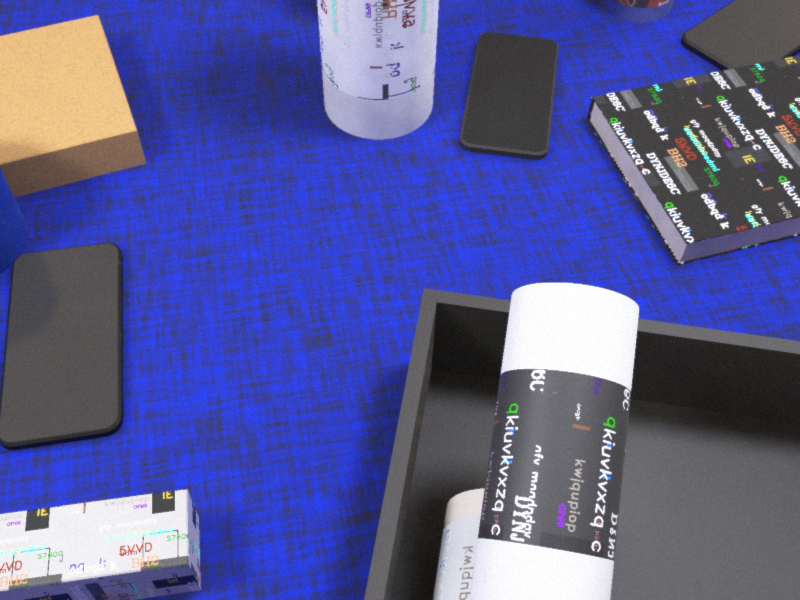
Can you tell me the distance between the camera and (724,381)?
0.540m

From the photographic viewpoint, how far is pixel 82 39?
2.378ft

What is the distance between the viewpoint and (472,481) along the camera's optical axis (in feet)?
1.758

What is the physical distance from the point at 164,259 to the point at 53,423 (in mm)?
142

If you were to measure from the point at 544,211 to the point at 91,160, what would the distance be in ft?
1.101

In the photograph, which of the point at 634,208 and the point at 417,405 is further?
the point at 634,208

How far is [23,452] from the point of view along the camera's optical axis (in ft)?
1.791

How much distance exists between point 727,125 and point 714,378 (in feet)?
0.801

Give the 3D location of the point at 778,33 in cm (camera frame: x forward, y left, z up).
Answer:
(78.7, -32.8, 23.1)

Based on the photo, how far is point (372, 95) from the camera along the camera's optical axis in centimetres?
67.7

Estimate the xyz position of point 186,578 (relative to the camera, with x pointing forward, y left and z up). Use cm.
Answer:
(48.1, 11.3, -14.7)

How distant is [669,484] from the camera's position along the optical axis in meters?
0.537

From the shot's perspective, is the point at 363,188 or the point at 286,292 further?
the point at 363,188

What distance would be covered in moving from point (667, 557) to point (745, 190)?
0.282 meters

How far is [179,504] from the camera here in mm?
485

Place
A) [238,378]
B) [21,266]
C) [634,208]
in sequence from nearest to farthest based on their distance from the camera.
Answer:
[238,378]
[21,266]
[634,208]

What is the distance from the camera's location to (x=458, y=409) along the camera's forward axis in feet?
1.853

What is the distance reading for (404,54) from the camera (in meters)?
0.652

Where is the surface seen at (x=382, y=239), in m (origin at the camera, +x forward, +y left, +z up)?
(0.651, 0.013, 0.043)

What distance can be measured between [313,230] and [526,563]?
341 mm

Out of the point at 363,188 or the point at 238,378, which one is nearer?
the point at 238,378

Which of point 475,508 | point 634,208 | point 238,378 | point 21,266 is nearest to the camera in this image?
point 475,508

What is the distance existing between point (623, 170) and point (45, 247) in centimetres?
42.8
